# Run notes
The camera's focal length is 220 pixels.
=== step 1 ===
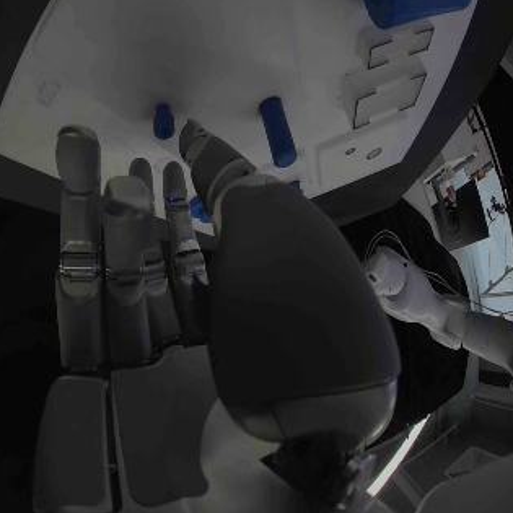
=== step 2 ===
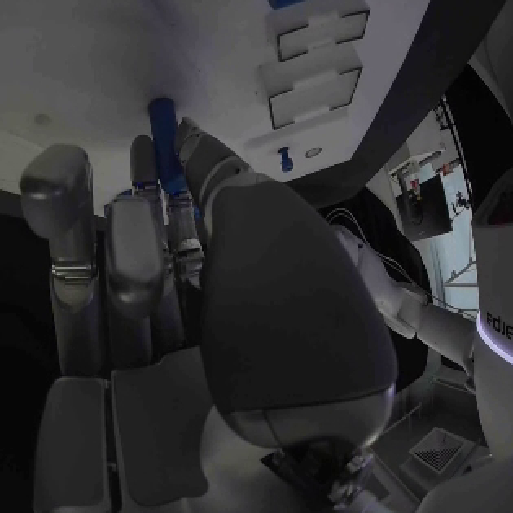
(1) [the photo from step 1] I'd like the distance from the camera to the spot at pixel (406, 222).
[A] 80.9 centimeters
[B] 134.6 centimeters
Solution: [B]
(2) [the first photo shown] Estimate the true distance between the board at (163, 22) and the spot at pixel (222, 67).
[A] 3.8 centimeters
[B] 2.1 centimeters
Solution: [A]
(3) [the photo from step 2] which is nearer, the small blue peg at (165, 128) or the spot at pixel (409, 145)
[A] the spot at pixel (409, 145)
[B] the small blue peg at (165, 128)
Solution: [B]
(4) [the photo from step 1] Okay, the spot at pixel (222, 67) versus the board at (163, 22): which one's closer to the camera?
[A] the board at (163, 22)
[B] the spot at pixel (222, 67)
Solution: [A]
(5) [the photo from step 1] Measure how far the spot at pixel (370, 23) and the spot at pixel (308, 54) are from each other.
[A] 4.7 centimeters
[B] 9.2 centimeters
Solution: [A]
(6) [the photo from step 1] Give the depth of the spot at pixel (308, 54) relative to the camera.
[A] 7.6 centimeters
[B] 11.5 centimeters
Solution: [B]
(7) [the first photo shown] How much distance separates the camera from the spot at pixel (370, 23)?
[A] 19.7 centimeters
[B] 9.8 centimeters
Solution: [B]
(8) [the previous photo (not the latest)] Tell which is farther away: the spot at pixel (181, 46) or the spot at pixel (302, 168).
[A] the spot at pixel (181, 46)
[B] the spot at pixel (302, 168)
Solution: [B]
